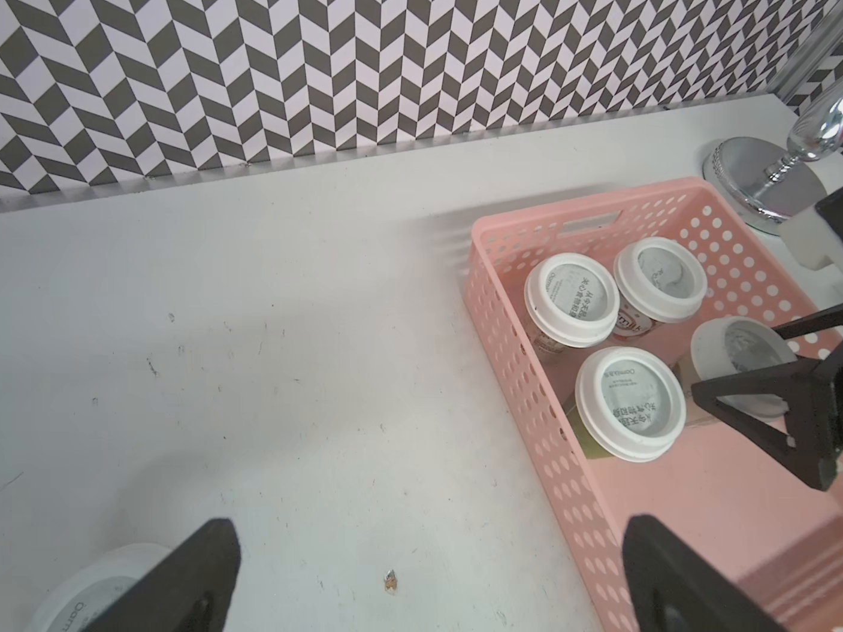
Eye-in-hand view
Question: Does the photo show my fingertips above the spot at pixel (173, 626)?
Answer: Yes.

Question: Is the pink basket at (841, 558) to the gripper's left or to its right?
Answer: Right for the pink basket at (841, 558).

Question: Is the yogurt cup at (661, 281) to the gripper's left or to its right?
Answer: Right for the yogurt cup at (661, 281).

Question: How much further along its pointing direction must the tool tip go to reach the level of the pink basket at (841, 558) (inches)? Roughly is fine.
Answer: Something like 5 inches.

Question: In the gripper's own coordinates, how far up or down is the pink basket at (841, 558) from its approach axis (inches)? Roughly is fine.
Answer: It's 9 inches down.

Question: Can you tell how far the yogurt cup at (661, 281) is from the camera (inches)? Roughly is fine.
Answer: Approximately 13 inches.

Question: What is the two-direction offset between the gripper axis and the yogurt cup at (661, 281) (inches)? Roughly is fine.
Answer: The gripper should go 8 inches right and 2 inches down.

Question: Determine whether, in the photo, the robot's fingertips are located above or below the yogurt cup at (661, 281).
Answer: In the photo, the robot's fingertips are below the yogurt cup at (661, 281).

